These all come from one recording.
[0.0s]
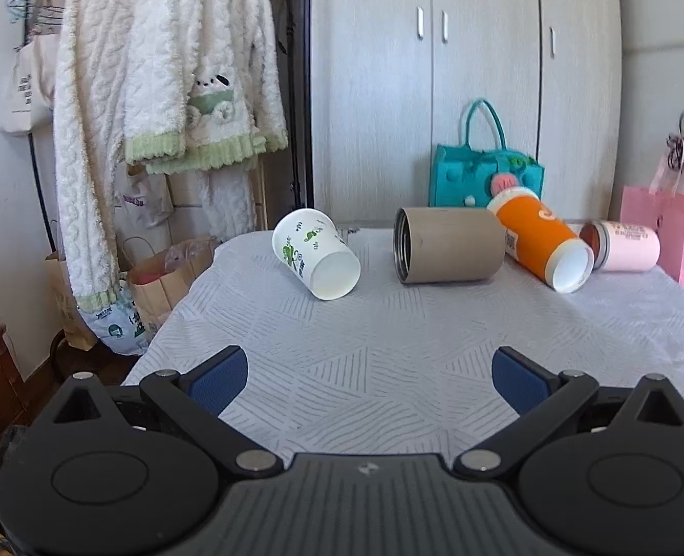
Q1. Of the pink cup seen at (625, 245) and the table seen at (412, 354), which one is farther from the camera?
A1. the pink cup

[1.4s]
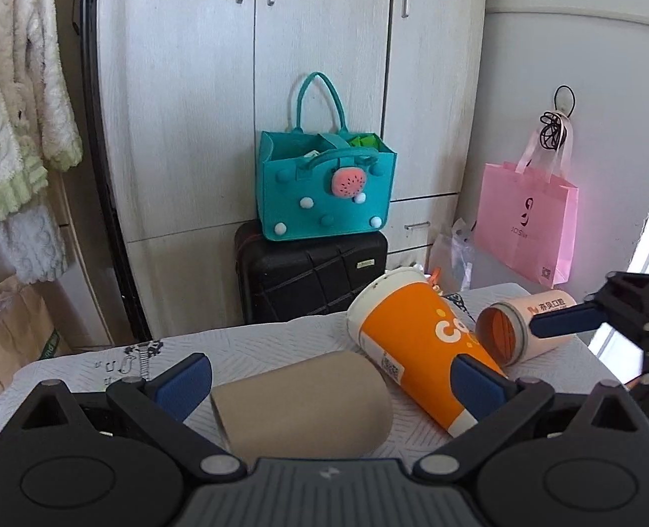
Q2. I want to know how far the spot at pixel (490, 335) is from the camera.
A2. about 33.4 cm

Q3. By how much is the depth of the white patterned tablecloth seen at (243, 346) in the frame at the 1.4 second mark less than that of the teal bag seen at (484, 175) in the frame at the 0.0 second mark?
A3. 54.3 cm

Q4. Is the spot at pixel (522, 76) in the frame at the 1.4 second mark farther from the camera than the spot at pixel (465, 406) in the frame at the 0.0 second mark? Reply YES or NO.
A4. YES

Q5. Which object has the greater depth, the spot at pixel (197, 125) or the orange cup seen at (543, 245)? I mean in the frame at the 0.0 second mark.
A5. the spot at pixel (197, 125)

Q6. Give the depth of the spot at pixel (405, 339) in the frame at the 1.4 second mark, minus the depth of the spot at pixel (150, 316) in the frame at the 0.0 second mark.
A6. -70.0 cm

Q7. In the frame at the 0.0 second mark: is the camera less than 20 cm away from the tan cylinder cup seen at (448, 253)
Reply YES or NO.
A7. NO

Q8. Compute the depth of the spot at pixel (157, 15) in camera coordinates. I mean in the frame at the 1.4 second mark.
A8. about 60.3 cm

